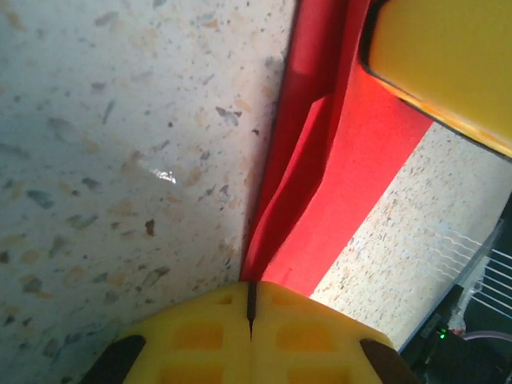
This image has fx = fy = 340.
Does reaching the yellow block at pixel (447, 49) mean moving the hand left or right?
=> right
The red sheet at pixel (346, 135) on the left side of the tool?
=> no
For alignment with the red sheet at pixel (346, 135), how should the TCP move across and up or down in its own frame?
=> 1.0 inches right and 1.5 inches up
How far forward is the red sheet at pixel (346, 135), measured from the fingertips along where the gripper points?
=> 0.9 inches
